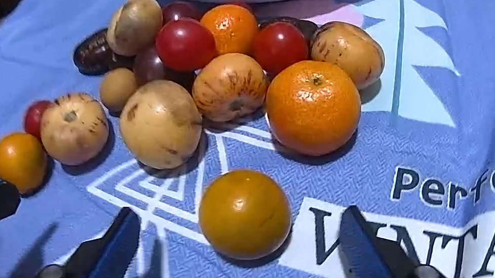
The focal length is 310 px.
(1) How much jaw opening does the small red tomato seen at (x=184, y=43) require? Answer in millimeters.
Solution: about 31 millimeters
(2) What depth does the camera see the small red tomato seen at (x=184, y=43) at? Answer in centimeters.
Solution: about 15.5 centimeters
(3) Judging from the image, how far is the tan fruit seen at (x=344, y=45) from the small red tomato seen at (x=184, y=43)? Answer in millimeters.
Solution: about 84 millimeters
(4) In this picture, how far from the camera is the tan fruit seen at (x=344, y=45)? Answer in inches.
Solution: about 6.1 inches
